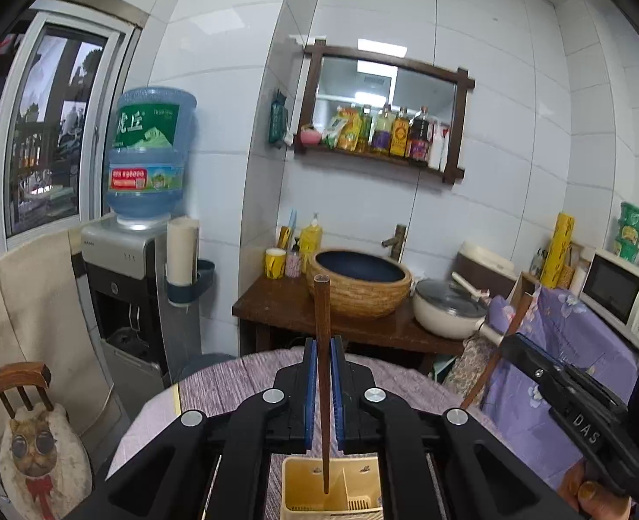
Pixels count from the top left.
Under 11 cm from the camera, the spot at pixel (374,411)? yes
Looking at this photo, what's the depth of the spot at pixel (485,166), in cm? approx. 100.1 cm
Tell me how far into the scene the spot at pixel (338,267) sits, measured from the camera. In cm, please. approx. 106.1 cm
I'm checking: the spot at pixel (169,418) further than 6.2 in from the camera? yes
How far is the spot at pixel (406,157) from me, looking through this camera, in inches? approx. 38.0 in
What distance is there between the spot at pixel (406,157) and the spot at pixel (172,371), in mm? approx. 1183 mm
